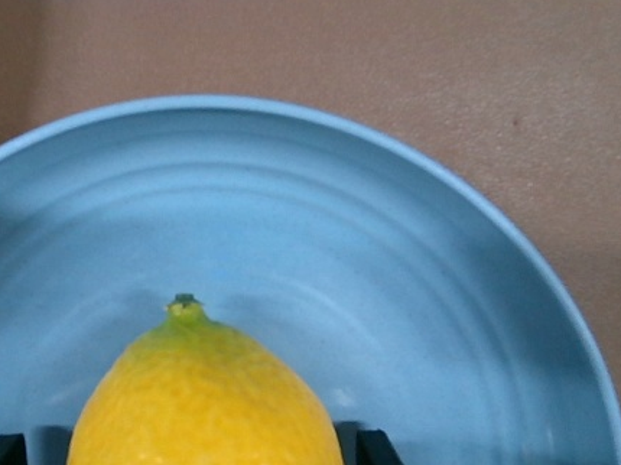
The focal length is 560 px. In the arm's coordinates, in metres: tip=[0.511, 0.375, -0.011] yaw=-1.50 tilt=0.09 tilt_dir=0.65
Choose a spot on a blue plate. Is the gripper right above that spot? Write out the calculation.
Blue plate: at (415, 262)
Going straight down, the gripper lands at: (193, 439)
Offset right in the picture ≈ 0.057 m
Offset up in the picture ≈ 0.054 m
Picture right, in the arm's axes = (cos(yaw), sin(yaw)) = (cos(-1.50), sin(-1.50)) = (0.071, -0.997)
Picture up, in the arm's axes = (-sin(yaw), cos(yaw)) = (0.997, 0.071)
Move = offset right × picture right + offset up × picture up = 0.057 × (0.071, -0.997) + 0.054 × (0.997, 0.071) = (0.058, -0.053) m
New position = tip + move = (0.511, 0.375) + (0.058, -0.053) = (0.569, 0.322) m
Distance to move = √(0.058² + (-0.053)²) = 0.079 m
Lined up (within 0.02 m)? 0.079 ≥ 0.02, so no
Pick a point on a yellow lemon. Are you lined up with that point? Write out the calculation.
Yellow lemon: at (205, 452)
Going straight down, the gripper lands at: (193, 439)
Offset right in the picture ≈ 0.010 m
Offset up in the picture ≈ 0.025 m (measured in the arm's xy plane; from this camera angle, the point appears below the landing spot)
Picture right, in the arm's axes = (cos(yaw), sin(yaw)) = (cos(-1.50), sin(-1.50)) = (0.071, -0.997)
Picture up, in the arm's axes = (-sin(yaw), cos(yaw)) = (0.997, 0.071)
Move = offset right × picture right + offset up × picture up = 0.010 × (0.071, -0.997) + 0.025 × (0.997, 0.071) = (0.026, -0.008) m
New position = tip + move = (0.511, 0.375) + (0.026, -0.008) = (0.537, 0.367) m
Distance to move = √(0.026² + (-0.008)²) = 0.027 m
Lined up (within 0.02 m)? 0.027 ≥ 0.02, so no
